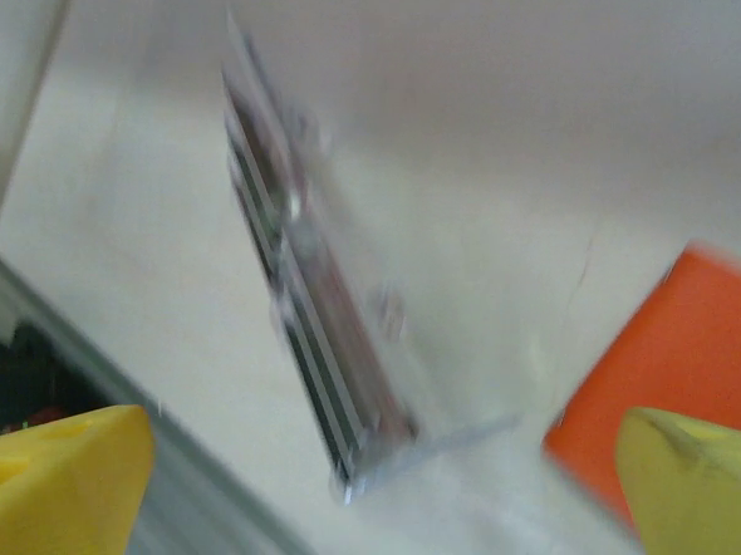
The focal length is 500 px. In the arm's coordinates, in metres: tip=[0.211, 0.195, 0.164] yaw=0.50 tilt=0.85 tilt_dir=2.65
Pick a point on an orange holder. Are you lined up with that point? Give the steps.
Orange holder: pixel (662, 379)
Going straight down, the gripper lands at: (562, 391)
Gap right in the image: about 0.041 m
Gap up in the image: about 0.007 m
Image right, in the arm's axes = (cos(yaw), sin(yaw)) = (cos(0.50), sin(0.50)) = (0.878, 0.479)
Image up, in the arm's axes = (-sin(yaw), cos(yaw)) = (-0.479, 0.878)
Move = gap right * image right + gap up * image up = 0.041 * (0.878, 0.479) + 0.007 * (-0.479, 0.878) = (0.033, 0.026) m
Goal = tip + move = (0.211, 0.195) + (0.033, 0.026) = (0.244, 0.221) m
Distance to move = sqrt(0.033^2 + 0.026^2) = 0.042 m
Lined up (within 0.02 m)? 0.042 >= 0.02, so no
